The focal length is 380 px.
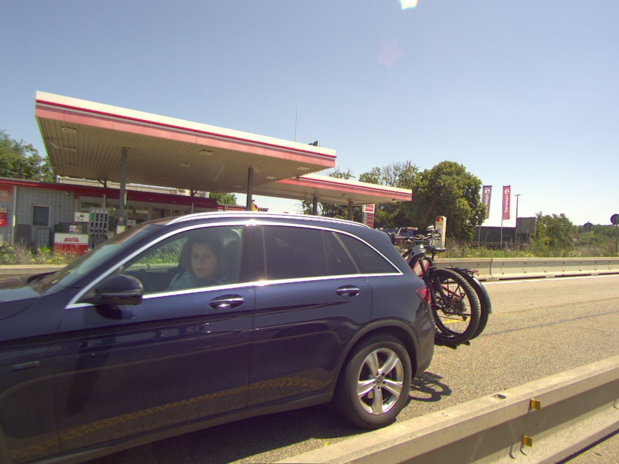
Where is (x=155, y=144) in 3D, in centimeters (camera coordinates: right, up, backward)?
(-648, 353, -1568)

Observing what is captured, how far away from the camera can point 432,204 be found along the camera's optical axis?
47388 millimetres

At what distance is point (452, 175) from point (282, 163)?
111 feet

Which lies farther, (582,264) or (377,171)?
(377,171)

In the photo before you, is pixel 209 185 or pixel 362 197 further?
pixel 362 197

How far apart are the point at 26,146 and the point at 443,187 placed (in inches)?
1935

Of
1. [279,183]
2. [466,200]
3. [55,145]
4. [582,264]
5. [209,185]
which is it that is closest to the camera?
[55,145]

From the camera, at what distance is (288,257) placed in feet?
10.3

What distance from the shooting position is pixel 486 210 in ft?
161

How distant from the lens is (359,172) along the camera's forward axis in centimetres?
6910

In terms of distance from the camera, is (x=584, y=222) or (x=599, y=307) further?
(x=584, y=222)

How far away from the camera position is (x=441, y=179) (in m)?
46.7

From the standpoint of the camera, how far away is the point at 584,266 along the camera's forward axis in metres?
18.7

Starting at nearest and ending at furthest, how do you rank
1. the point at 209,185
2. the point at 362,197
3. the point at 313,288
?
the point at 313,288, the point at 209,185, the point at 362,197

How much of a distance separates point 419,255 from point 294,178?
17.7 meters

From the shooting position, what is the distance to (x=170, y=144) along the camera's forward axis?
15.6 m

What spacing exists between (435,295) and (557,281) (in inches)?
528

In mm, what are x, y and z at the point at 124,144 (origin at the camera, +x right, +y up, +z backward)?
(-7891, 3612, -15888)

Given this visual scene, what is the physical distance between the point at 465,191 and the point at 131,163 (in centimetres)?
3927

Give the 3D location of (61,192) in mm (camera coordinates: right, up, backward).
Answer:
(-16233, 2468, -24114)

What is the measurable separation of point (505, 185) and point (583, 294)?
42338mm

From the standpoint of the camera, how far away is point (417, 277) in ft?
11.4

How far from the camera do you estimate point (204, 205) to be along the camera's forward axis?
99.7 feet
